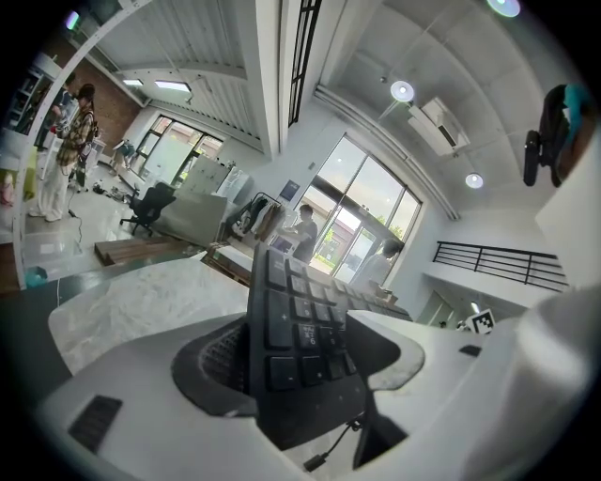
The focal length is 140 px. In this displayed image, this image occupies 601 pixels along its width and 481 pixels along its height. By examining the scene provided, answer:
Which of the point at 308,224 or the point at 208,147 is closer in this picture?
the point at 308,224

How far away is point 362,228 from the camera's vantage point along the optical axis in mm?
3972

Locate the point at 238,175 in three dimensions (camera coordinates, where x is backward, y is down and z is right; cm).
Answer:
(-280.7, -147.3, -143.5)

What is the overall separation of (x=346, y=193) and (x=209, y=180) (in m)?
3.505

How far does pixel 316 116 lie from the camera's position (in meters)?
3.427

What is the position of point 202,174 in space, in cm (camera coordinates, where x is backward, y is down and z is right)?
(-260.3, -151.0, -224.7)

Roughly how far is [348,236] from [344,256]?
578 millimetres

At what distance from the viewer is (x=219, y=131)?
284.3 cm

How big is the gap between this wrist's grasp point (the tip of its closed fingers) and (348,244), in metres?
4.024

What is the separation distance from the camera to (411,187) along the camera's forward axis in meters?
3.962

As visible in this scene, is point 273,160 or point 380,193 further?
point 380,193

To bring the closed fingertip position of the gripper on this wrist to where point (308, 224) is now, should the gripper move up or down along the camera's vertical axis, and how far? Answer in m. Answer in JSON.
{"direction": "up", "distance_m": 0.355}

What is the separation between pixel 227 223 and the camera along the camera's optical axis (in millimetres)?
2790

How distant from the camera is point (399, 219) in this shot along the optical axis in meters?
4.142

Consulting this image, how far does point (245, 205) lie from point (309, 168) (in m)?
1.872

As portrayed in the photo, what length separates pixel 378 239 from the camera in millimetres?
4049

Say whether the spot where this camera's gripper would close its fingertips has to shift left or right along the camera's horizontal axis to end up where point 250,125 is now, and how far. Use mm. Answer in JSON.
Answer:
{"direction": "left", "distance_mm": 1015}

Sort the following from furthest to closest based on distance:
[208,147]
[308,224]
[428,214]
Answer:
[428,214] → [208,147] → [308,224]

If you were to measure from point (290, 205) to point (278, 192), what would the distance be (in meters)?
0.440

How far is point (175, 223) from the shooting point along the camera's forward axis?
219.2 cm

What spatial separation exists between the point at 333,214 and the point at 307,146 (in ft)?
6.659

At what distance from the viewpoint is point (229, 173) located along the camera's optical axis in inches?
108.50

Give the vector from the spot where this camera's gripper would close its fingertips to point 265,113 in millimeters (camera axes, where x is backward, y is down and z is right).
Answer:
(-1590, -2036, -588)

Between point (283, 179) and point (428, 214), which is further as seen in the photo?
point (428, 214)

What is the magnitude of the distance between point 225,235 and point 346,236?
10.164ft

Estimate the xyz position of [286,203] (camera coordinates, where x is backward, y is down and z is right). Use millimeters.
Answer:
(-3353, -930, -389)

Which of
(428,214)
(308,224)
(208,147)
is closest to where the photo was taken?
(308,224)
